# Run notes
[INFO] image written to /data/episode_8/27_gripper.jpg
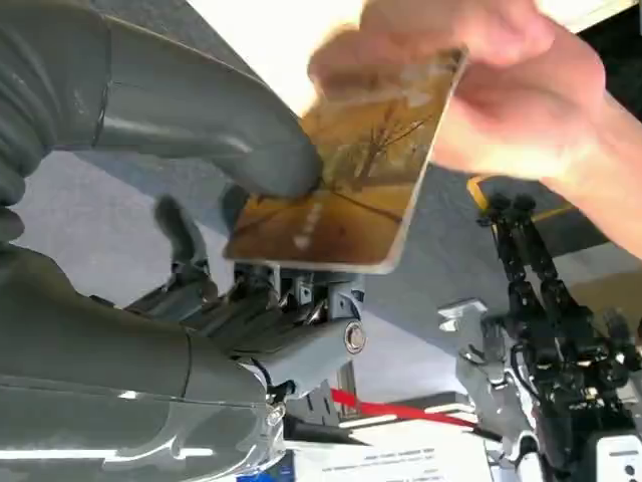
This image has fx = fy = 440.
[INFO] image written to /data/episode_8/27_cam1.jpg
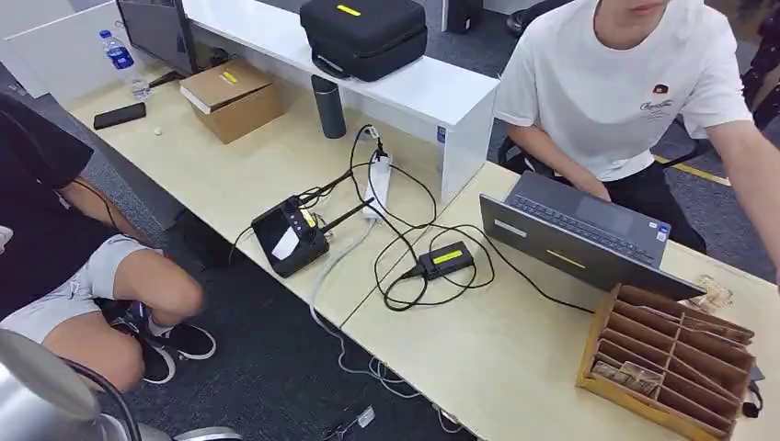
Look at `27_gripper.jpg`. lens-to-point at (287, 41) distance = 1.3 ft.
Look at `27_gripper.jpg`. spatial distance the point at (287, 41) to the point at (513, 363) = 5.5 ft.
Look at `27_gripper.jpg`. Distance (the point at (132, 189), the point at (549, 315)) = 5.8 ft.
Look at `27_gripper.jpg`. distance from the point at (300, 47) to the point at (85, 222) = 6.1 ft.
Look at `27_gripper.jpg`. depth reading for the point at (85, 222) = 6.4 ft.
